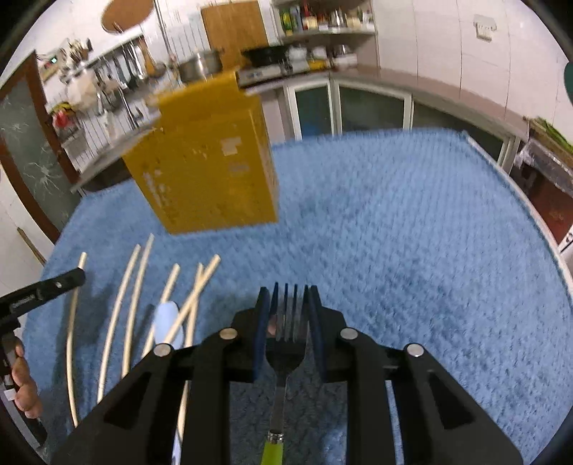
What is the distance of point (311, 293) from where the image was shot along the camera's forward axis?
11.5 centimetres

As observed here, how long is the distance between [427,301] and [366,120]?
120.8cm

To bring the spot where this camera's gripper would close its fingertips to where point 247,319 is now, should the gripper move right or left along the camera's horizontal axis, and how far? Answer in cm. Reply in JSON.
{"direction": "left", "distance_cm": 1.9}

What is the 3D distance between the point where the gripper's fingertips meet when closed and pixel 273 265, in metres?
0.085

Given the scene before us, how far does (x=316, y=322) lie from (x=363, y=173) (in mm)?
253

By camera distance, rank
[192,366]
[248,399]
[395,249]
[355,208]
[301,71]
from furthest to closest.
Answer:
[301,71], [355,208], [395,249], [248,399], [192,366]

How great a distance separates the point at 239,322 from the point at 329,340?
0.129 ft

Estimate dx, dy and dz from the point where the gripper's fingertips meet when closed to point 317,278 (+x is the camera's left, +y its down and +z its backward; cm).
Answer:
(-2.6, 0.3, -6.6)

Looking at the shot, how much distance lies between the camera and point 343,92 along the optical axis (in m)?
1.054

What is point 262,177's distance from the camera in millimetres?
208

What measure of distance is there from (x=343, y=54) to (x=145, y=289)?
1.869 metres

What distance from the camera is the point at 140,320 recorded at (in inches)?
7.34

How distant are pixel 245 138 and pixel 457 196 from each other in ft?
0.908

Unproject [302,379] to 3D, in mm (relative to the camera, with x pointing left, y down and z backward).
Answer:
(-12, 108, -139)

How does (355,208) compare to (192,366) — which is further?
(355,208)

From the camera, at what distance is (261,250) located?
227 mm

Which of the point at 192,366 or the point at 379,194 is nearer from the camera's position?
the point at 192,366

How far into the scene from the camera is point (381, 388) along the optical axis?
0.049 meters

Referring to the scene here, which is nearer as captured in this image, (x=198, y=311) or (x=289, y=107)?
(x=198, y=311)

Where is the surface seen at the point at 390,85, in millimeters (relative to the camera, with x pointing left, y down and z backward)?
(-479, -696, -765)

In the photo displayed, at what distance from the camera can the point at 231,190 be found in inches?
8.57

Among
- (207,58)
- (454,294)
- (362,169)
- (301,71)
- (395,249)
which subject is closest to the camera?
(454,294)

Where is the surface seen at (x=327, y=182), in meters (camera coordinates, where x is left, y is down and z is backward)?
(-0.054, -0.070, -0.286)

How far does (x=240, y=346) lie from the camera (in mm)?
75

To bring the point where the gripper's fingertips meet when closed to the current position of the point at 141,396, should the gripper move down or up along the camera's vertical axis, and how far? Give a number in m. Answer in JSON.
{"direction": "down", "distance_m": 0.018}

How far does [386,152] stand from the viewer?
12.63 inches

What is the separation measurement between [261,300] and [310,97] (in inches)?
50.84
